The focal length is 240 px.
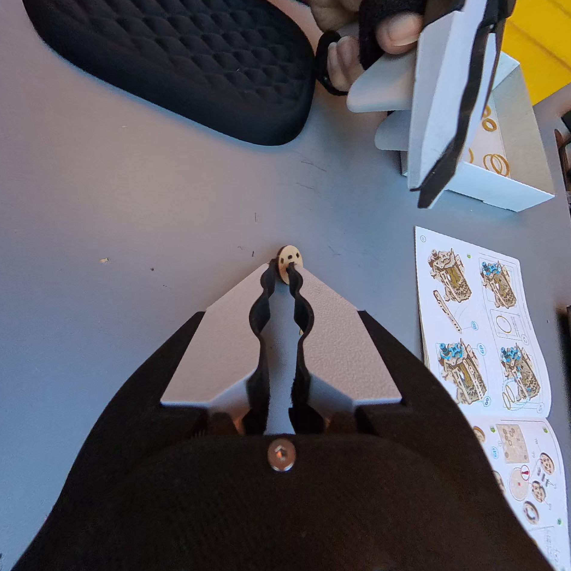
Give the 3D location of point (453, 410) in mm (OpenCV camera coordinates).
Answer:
(43, 32, 62)

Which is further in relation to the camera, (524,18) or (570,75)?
(570,75)

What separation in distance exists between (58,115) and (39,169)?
0.122ft

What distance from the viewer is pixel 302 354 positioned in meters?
0.077

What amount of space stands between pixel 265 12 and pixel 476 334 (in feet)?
1.036

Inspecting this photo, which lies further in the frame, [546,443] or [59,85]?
[546,443]

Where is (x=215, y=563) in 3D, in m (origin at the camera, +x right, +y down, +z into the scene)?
(-0.011, 0.043, 0.038)

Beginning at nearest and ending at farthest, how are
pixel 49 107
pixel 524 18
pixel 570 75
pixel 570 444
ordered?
pixel 49 107
pixel 570 444
pixel 524 18
pixel 570 75

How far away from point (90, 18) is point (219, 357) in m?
0.211

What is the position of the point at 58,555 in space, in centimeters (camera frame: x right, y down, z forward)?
(-3.6, 4.3, 3.8)

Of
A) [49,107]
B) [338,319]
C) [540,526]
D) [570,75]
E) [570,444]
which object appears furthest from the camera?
[570,75]

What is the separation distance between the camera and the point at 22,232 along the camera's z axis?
125 millimetres

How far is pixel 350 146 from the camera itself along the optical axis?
0.217 m

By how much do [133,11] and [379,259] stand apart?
0.765ft

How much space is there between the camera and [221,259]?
0.156 m

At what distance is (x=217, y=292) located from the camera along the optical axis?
0.151 meters

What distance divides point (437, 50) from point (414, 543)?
0.159 metres

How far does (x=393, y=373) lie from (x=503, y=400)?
21.0 cm

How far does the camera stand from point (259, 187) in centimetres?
17.7

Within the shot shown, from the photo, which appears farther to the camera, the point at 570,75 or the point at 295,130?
the point at 570,75

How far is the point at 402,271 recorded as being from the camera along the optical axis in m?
0.204

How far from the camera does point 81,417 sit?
0.382 ft

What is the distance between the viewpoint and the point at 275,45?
0.188 metres
